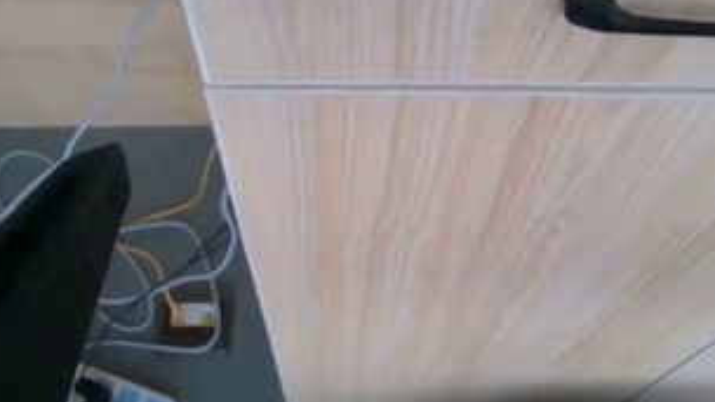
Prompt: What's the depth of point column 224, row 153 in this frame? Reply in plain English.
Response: Close to 16.0 in.

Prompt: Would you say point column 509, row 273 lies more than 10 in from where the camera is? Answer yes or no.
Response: Yes

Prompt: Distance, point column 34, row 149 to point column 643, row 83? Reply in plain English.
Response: 37.2 in or so.

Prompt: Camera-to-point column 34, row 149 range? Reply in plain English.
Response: 43.4 in or so.

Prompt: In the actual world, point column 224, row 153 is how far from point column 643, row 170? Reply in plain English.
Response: 9.2 in

